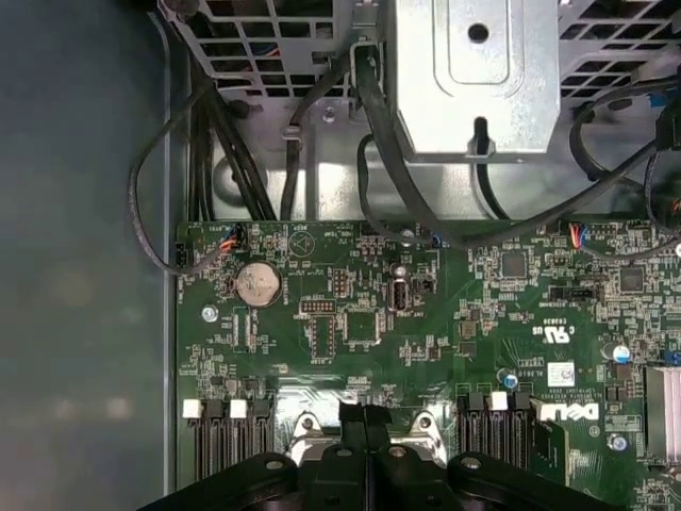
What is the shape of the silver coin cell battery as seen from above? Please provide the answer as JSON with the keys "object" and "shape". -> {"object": "coin cell battery", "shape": "round"}
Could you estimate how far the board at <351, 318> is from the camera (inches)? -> 8.0 in
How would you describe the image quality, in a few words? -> Fairly clear, slightly soft in detail.
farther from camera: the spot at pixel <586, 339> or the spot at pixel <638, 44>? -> the spot at pixel <586, 339>
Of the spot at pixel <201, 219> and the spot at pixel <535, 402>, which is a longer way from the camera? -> the spot at pixel <201, 219>
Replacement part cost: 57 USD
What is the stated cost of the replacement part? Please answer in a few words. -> 57 USD
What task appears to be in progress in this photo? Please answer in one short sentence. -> A gripper appears to be working on the inside of an opened computer.
